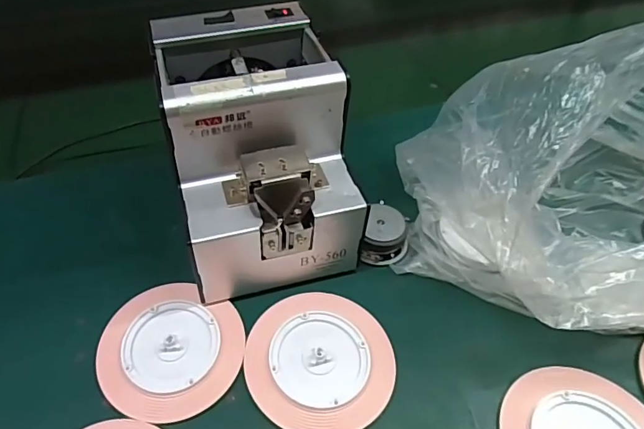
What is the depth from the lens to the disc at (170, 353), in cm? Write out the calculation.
Edge pixels: (95, 353), (244, 353)
True span across the line of sight ≈ 10.5 cm
Apparent span = 244 - 95 = 149 px
Focal length ≈ 470 px
Depth = focal length × true span / apparent span = 470 × 10.5 / 149 = 33.1 cm
